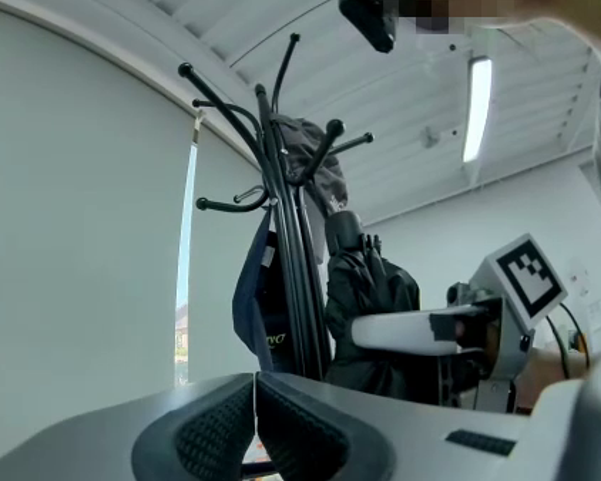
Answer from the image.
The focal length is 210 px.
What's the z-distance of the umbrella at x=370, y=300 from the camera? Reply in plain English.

That's 6.7 in.

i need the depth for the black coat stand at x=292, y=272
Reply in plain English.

Around 10.6 in.

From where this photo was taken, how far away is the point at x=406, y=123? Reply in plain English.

79.3 in from the camera.

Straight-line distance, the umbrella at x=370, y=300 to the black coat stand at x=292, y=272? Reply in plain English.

Approximately 4.7 in.

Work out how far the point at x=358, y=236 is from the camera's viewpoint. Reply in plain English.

8.3 in from the camera.

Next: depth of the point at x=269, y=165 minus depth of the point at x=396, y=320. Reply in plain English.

It's 7.4 in deeper.

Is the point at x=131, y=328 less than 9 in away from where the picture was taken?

No.

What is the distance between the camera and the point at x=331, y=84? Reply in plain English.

62.7 in or so.

